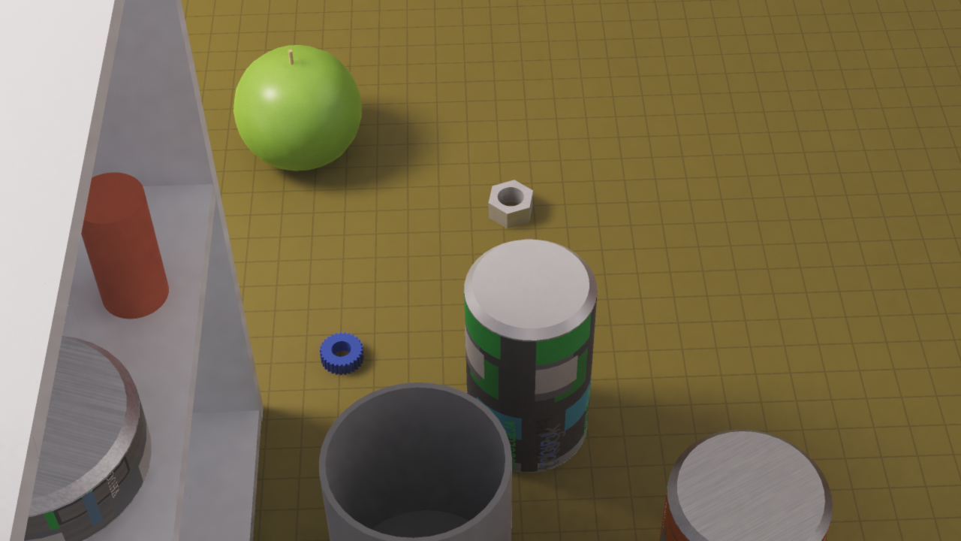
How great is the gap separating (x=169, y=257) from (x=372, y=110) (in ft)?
1.181

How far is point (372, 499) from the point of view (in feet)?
2.519

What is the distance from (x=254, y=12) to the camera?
1.075 meters

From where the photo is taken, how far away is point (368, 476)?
751mm

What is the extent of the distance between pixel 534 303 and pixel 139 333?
7.72 inches

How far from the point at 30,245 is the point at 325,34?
647mm

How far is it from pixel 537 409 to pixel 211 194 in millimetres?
200

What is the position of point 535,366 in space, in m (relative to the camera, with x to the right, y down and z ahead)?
(0.027, 0.047, 0.738)

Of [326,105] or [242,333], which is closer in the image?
[242,333]

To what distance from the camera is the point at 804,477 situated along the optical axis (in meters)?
0.679

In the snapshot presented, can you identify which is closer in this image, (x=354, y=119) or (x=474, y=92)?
(x=354, y=119)

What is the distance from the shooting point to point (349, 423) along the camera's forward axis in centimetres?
70.8

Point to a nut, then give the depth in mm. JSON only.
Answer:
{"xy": [510, 195], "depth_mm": 943}

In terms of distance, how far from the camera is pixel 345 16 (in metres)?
1.071

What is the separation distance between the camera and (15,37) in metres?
0.492

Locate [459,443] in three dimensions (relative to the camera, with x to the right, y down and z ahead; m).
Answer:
(-0.011, 0.085, 0.740)

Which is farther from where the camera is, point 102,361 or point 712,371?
point 712,371

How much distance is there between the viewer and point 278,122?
916 mm

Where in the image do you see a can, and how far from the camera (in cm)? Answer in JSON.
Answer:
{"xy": [532, 347], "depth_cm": 72.7}
